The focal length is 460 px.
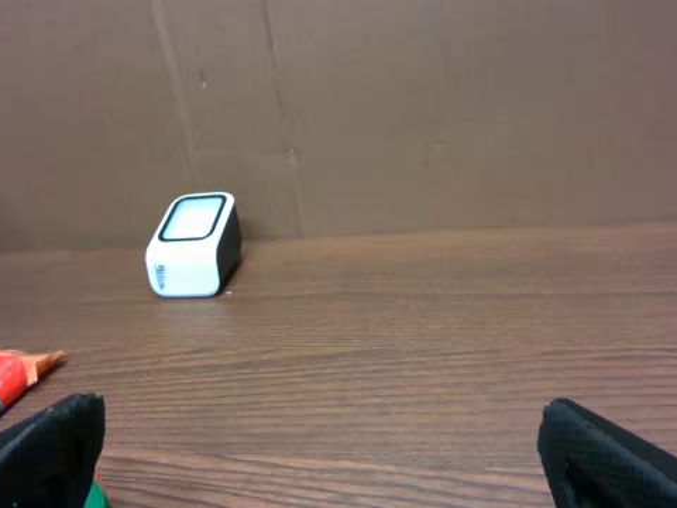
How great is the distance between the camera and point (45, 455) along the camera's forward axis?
75 mm

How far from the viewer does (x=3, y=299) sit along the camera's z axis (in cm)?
59.0

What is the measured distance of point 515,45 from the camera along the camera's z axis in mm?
508

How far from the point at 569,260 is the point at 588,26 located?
0.250m

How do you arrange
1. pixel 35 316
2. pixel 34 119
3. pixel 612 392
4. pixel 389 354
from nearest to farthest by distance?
pixel 612 392 → pixel 389 354 → pixel 35 316 → pixel 34 119

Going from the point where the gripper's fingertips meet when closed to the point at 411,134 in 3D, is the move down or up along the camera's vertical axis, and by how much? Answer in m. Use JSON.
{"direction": "up", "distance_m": 0.182}

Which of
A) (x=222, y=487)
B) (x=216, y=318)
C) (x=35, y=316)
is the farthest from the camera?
(x=35, y=316)

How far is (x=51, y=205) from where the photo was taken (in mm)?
715

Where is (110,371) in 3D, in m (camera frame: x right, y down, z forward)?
(-0.215, 0.111, 0.423)

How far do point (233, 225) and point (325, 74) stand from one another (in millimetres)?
217

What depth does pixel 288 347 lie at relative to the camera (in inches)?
16.83

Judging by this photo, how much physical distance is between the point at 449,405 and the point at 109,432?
26.4 cm

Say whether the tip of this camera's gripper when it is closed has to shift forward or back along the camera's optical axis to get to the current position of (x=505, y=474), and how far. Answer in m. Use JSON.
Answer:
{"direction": "forward", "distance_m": 0.191}

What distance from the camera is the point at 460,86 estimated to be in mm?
535

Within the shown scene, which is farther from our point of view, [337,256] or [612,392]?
[337,256]

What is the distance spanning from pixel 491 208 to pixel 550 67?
174 millimetres

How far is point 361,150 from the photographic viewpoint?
0.588 metres

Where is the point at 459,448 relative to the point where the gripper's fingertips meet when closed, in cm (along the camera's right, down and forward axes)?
(8.4, 9.5, 21.2)

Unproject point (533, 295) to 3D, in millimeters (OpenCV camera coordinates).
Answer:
(194, 41, 460)

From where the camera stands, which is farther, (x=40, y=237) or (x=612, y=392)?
(x=40, y=237)

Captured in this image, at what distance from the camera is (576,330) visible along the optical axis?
403 millimetres

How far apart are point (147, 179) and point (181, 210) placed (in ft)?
0.453

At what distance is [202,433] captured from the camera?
0.342 metres

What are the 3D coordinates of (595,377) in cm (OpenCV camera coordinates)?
(19.4, 9.3, 35.0)

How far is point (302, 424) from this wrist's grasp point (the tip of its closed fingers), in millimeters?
263

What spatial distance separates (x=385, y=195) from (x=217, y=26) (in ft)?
0.974
